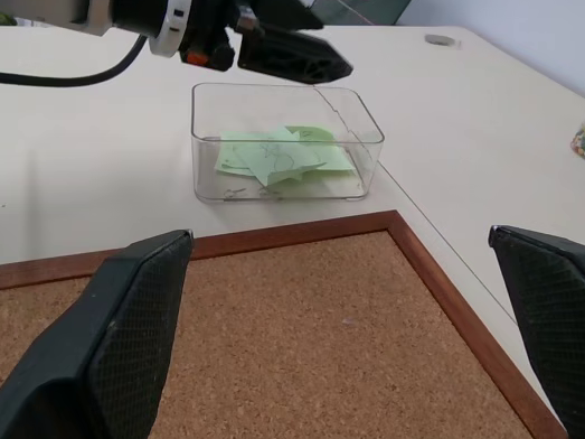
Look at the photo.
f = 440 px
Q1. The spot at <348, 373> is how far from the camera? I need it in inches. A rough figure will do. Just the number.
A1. 9

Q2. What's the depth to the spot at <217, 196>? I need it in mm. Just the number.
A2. 351

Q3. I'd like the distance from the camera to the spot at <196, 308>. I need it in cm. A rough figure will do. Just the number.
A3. 25

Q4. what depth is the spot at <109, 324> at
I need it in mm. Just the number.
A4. 63

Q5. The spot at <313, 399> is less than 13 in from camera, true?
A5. Yes.

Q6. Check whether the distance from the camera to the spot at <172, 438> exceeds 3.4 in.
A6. Yes.

